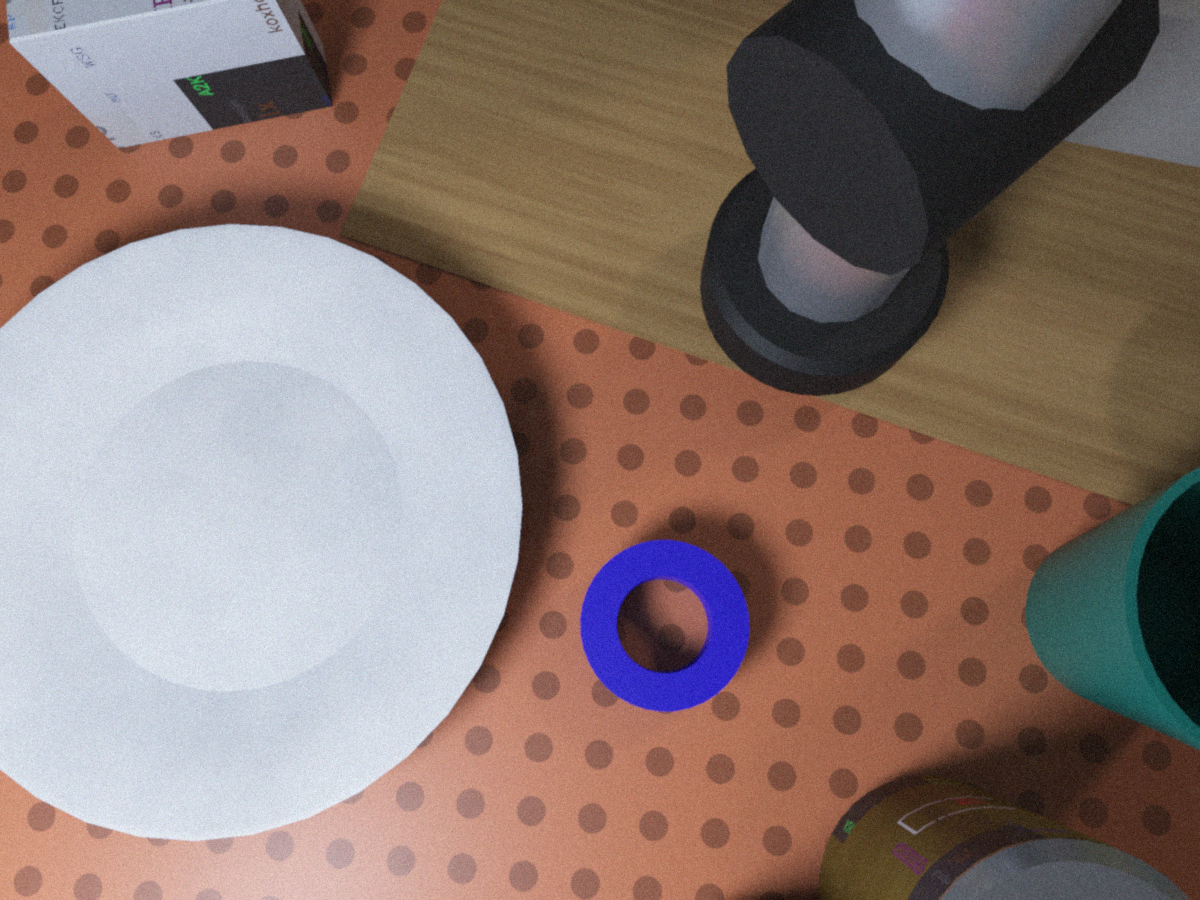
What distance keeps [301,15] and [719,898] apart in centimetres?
34.5

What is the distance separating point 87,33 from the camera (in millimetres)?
312

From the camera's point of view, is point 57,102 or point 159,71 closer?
point 159,71

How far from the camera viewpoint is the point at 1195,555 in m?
0.319

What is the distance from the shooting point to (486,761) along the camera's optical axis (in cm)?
33.0

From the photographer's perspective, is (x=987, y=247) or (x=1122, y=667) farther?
(x=987, y=247)

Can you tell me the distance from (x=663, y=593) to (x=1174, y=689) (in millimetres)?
173

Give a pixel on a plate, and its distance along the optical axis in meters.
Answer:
(240, 530), 0.343 meters

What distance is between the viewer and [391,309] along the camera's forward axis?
0.341 m

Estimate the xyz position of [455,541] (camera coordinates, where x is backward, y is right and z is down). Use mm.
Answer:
(-331, -50, 32)

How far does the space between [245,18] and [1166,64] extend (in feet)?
1.000

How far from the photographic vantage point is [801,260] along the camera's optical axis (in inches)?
11.25

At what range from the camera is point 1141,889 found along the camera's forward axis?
0.216 meters

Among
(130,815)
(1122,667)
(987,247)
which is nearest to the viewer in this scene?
(1122,667)

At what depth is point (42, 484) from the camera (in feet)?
1.126

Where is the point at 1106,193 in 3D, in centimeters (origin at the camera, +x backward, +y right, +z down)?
(-36.4, 19.2, -9.7)

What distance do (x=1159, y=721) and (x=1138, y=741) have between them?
0.085m

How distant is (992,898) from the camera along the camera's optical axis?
0.216m
